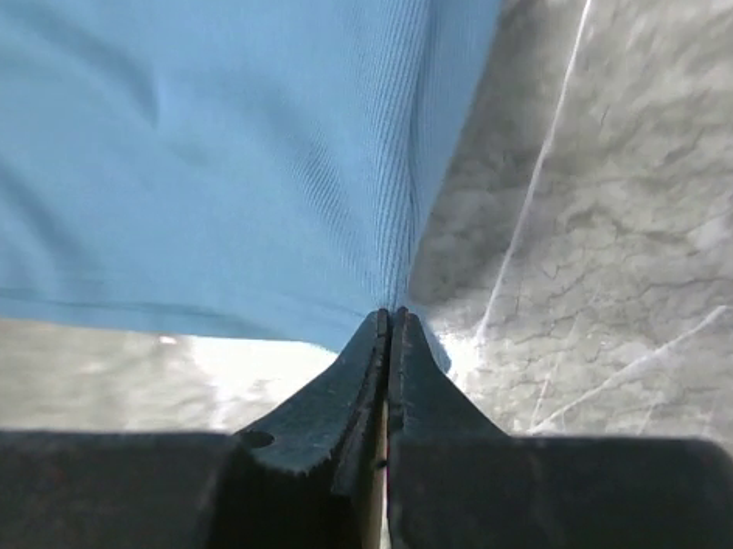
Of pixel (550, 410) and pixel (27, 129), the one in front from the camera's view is pixel (550, 410).
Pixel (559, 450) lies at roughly 3 centimetres from the camera.
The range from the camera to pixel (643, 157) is 22 centimetres.
